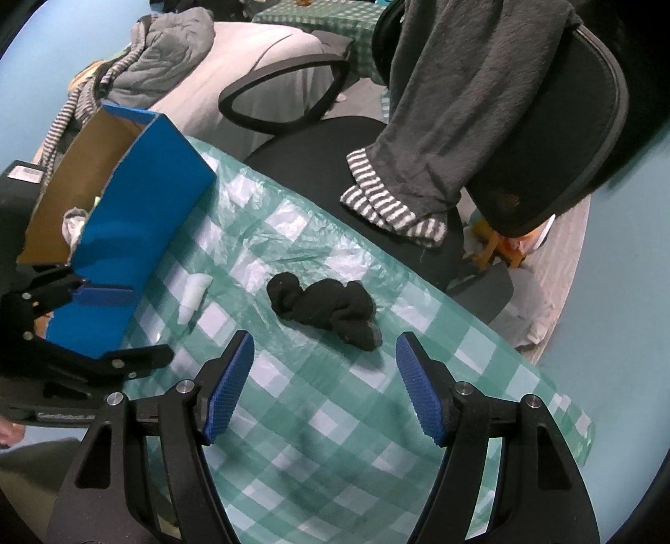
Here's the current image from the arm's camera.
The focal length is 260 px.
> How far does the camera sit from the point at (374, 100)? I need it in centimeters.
About 112.5 centimeters.
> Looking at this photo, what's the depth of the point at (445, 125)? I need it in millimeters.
About 330 millimeters.
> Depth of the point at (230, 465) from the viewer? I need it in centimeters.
About 18.9 centimeters.
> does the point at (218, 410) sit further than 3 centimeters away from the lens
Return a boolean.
True
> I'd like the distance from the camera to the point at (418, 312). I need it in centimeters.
About 20.4 centimeters.
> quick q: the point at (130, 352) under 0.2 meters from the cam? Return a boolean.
True
